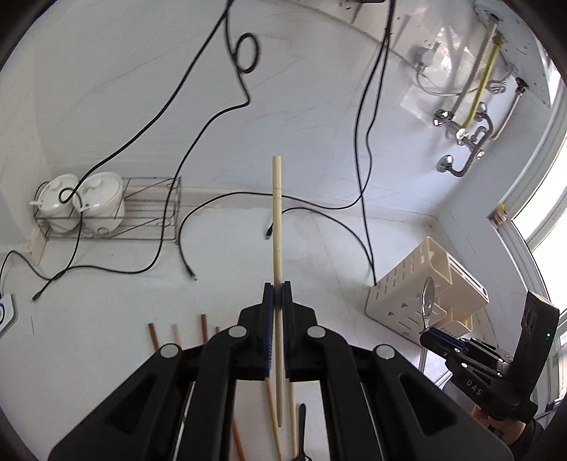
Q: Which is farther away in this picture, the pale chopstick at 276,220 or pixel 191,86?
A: pixel 191,86
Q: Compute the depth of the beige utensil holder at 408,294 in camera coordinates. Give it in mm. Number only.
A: 298
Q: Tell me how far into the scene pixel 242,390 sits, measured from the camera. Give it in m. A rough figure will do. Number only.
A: 0.24
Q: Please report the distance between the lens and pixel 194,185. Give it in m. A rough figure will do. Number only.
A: 0.40
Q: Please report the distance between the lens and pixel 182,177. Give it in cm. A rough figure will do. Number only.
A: 37
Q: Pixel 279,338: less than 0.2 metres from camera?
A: yes
